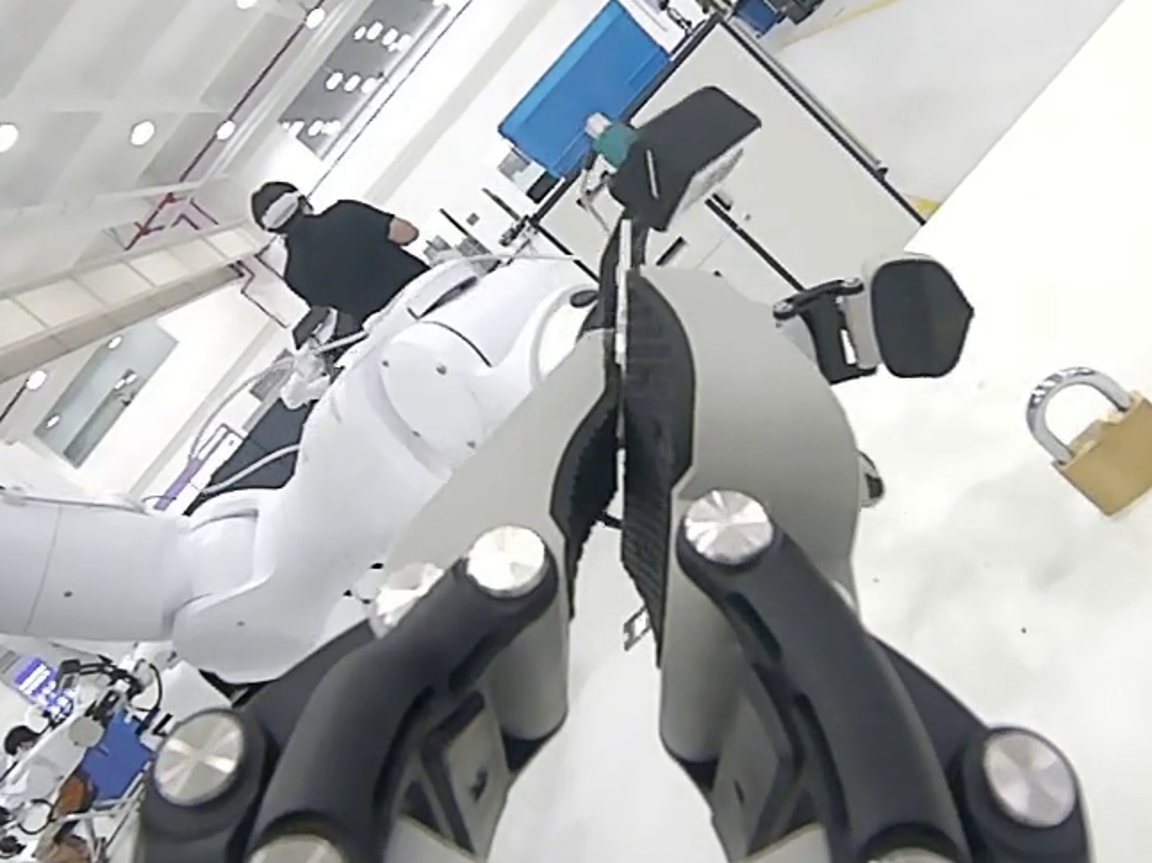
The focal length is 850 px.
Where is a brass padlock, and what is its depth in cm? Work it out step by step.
Location: (1127, 450)
Edge pixels: (1061, 472), (1137, 396)
Span in the image = √((1137 − 1061)² + (472 − 396)²) = 107 px
Actual span ≈ 4.2 cm
Distance from the camera = focal length × actual span ÷ span in the image = 850 × 4.2 ÷ 107 = 33.4 cm
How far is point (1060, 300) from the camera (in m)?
0.472
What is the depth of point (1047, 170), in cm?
58.0
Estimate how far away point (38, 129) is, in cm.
485.4
